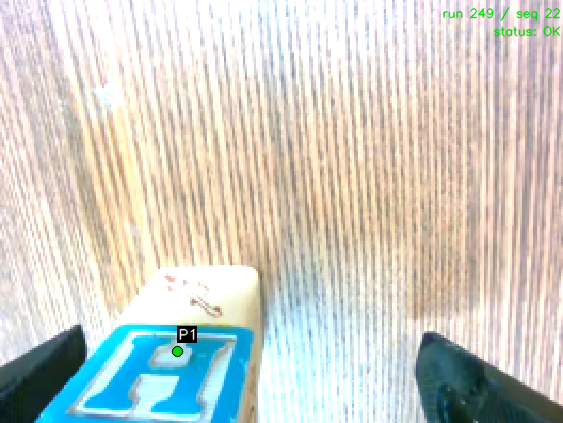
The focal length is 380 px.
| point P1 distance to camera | 2.8 inches |
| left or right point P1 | Left |
